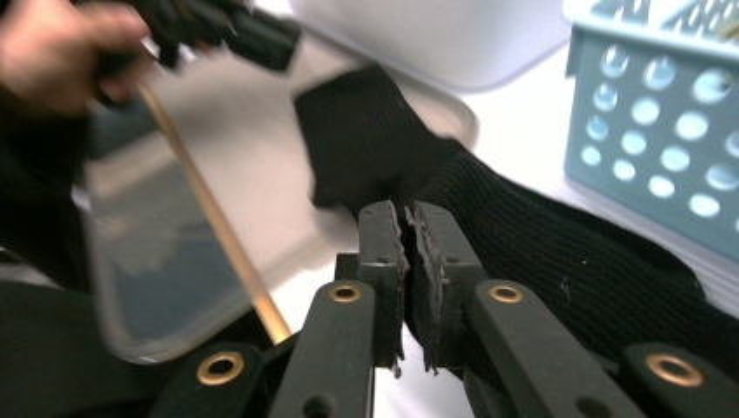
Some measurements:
farther-by the surface at (x=516, y=103) vs the surface at (x=717, y=75) ... 4.9in
measured distance the surface at (x=67, y=40) to the surface at (x=103, y=37) ... 0.8in
the surface at (x=103, y=37) depth ... 8.1in
farther from lens, the surface at (x=208, y=187) or the surface at (x=490, y=20) ... The surface at (x=208, y=187)
real distance the surface at (x=208, y=187) to the surface at (x=490, y=20) ... 7.9in
